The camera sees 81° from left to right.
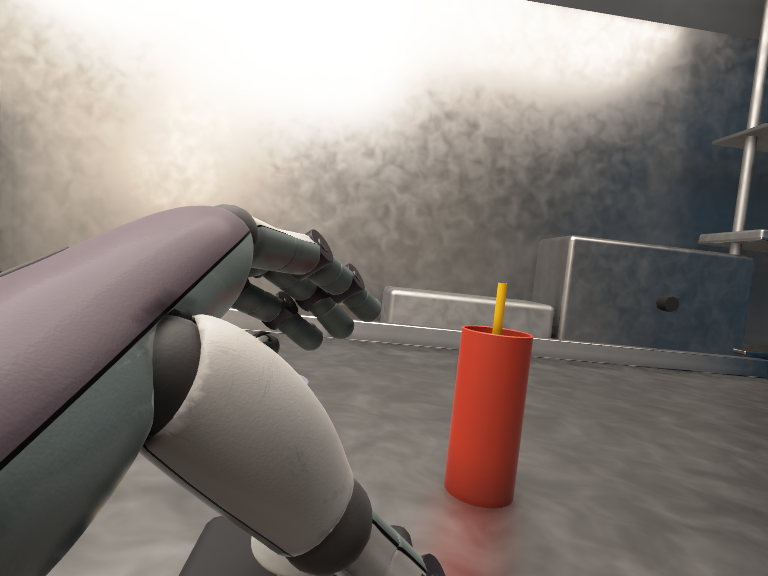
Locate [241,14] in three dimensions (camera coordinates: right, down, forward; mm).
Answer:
(-545, -1047, 1711)

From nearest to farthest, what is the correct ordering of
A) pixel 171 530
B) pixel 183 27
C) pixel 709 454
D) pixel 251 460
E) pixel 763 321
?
pixel 251 460 < pixel 171 530 < pixel 709 454 < pixel 183 27 < pixel 763 321

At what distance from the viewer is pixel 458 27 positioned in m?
1.784

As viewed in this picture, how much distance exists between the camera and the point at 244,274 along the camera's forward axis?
0.111 metres

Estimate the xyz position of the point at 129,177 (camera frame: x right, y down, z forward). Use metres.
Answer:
(-0.972, -0.422, 1.706)

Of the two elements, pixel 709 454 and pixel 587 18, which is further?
pixel 587 18

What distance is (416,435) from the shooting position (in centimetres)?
50.6

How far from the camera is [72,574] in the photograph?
0.243 m

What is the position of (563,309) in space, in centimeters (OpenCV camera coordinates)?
(62.0, 7.4, 154.4)

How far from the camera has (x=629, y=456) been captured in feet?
1.679

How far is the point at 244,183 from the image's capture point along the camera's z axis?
5.721 ft

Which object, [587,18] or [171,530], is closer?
[171,530]

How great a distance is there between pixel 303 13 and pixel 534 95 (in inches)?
38.24

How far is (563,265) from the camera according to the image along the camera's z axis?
1.561 meters

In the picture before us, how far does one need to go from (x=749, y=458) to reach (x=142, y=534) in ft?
2.166

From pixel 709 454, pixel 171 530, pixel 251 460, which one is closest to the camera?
pixel 251 460

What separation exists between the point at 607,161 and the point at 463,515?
1888 mm

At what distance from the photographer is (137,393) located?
68 mm

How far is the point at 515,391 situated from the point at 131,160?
180.8cm

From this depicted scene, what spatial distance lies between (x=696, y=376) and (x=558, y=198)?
3.115 ft

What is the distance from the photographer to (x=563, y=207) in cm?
186.0

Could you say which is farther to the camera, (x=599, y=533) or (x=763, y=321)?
(x=763, y=321)

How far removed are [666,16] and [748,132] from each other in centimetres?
62.3
